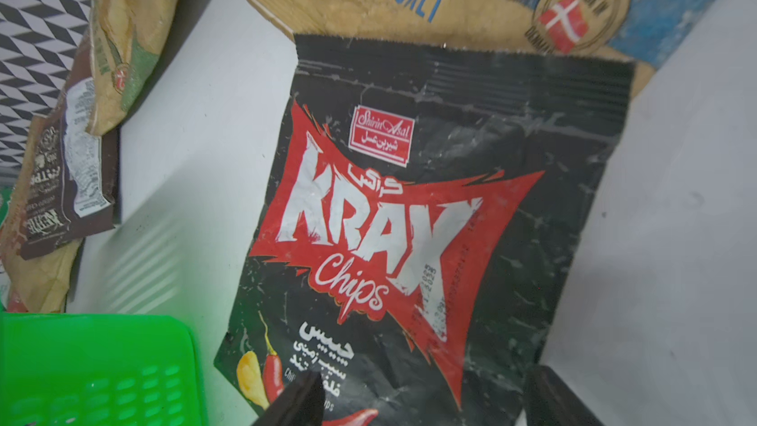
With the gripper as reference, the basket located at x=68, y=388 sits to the left.
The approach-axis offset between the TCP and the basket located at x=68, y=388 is 33 millimetres.
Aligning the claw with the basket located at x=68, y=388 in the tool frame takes 173 millimetres left and 55 millimetres down.
